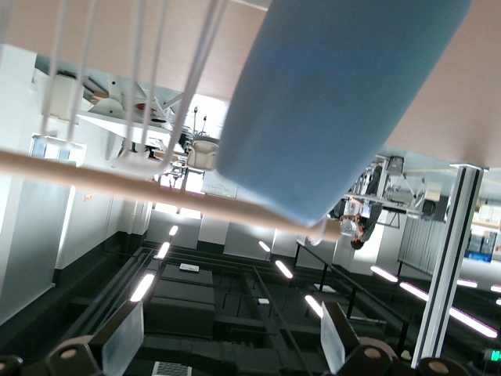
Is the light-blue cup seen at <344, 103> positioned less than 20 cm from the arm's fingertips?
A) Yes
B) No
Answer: A
